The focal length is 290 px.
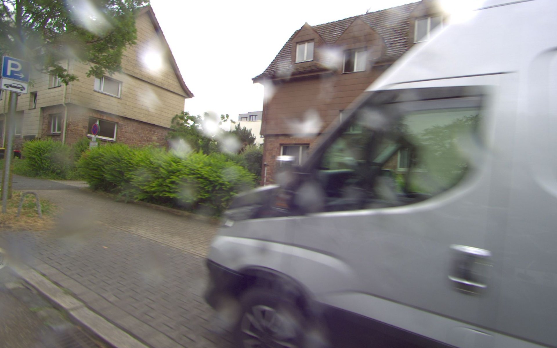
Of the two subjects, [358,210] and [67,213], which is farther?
[67,213]

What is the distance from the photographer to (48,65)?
23.9 feet

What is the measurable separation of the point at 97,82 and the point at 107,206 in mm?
13562

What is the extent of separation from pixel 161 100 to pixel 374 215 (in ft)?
75.0

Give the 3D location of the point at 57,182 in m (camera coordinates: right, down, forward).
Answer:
(-9.72, 0.05, 12.53)

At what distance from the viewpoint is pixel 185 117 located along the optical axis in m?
21.2

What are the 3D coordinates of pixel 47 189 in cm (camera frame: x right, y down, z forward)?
(-823, 25, 1016)

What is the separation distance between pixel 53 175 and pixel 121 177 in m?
6.75

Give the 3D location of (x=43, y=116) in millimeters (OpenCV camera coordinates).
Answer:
(-15213, -4039, 18448)

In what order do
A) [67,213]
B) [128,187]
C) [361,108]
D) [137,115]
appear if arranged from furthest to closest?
[137,115] → [128,187] → [67,213] → [361,108]

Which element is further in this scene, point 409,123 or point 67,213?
point 67,213

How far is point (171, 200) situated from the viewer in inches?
354

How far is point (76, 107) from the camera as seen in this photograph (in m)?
16.9

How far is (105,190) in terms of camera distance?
10.8 metres

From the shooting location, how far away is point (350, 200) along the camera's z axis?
199cm

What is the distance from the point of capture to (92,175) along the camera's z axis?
10.3 metres

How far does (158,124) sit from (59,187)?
453 inches

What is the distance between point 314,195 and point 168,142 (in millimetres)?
22721

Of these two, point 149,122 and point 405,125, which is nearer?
point 405,125

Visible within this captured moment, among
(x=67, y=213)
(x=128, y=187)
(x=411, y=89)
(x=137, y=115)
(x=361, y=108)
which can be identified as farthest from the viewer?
(x=137, y=115)

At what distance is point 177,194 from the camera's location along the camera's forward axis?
8.19 metres

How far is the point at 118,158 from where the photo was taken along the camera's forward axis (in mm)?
9302

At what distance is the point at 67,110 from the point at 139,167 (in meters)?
11.7
